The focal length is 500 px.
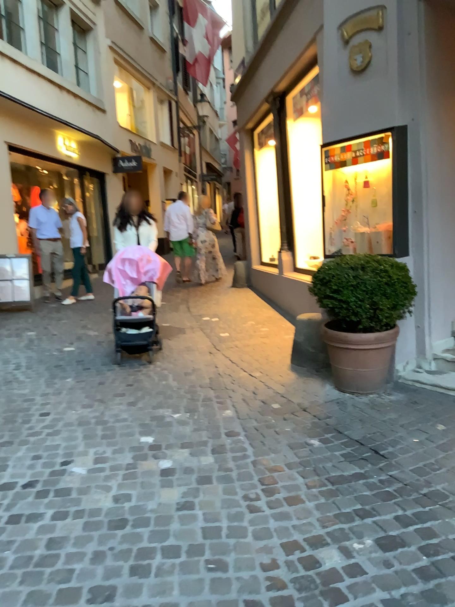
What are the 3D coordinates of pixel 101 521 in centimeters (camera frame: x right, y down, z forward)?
(-56, 101, 225)

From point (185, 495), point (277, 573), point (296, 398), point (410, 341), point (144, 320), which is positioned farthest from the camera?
point (144, 320)

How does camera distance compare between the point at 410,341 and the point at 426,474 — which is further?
the point at 410,341

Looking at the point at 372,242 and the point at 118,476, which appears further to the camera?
the point at 372,242

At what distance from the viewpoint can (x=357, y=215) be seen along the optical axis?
14.1ft

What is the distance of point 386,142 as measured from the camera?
12.8ft

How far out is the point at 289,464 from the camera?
2.73 metres

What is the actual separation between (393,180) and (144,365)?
8.86ft

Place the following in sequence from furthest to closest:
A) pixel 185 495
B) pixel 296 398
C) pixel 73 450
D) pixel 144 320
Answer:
pixel 144 320
pixel 296 398
pixel 73 450
pixel 185 495

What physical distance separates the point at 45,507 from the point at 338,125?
355 cm

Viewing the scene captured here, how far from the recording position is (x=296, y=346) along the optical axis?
4629 mm

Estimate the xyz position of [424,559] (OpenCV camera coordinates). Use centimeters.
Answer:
(76, 101, 193)

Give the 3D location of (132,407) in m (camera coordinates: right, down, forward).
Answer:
(-0.68, 0.81, 3.66)

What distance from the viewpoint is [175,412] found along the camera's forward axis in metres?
3.55

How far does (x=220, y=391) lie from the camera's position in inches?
156

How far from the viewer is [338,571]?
1885 millimetres

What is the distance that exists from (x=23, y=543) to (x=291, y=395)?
2154 mm

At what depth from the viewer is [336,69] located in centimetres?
421

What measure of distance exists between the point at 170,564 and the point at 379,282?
7.46ft

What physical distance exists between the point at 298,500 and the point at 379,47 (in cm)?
332

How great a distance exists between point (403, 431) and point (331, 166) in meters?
2.35

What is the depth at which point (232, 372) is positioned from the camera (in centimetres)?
442
